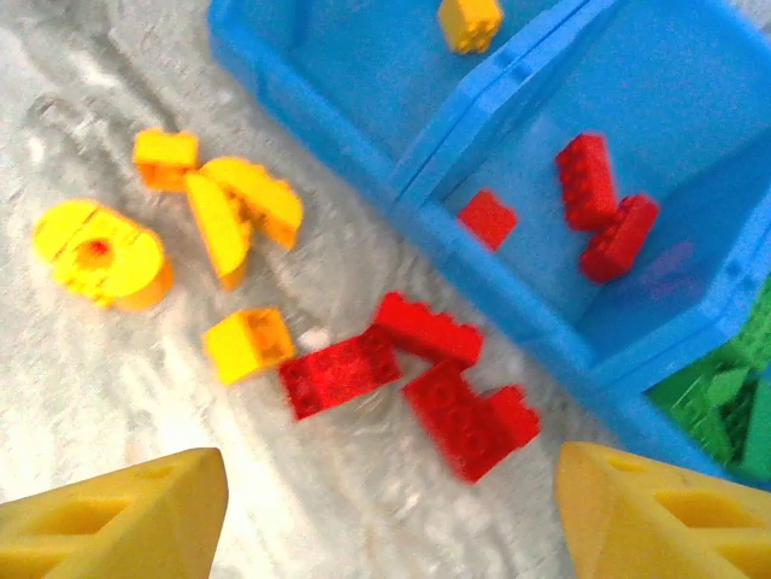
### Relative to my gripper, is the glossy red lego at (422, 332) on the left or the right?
Going by the photo, right.

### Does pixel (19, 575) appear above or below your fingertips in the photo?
Pixel (19, 575) appears below the fingertips in the photo.

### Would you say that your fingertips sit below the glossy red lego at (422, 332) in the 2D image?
Yes.

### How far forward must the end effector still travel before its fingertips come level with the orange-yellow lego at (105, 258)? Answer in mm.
Approximately 152 mm.

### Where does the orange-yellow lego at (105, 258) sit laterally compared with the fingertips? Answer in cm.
It comes to 14.3 cm left.

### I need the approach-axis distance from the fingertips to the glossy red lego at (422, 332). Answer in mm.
Approximately 159 mm.

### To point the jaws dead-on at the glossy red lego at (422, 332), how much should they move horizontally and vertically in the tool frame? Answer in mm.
You'd move 19 mm right and 62 mm down.

